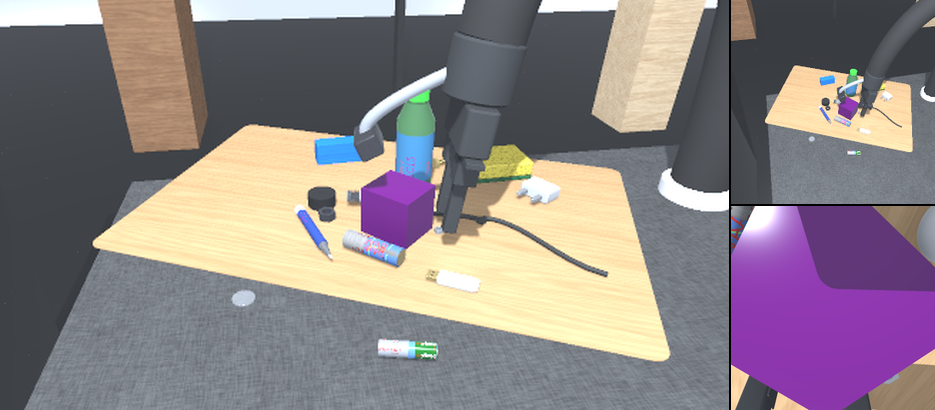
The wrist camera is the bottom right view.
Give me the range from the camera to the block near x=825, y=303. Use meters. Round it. Approx. 0.05 m
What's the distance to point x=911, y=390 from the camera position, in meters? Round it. Approx. 0.14 m
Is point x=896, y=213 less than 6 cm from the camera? No
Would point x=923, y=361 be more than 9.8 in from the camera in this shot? No
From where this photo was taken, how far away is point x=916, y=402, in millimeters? Approx. 147 mm
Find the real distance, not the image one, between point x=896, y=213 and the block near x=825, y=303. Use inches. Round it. Approx. 3 in
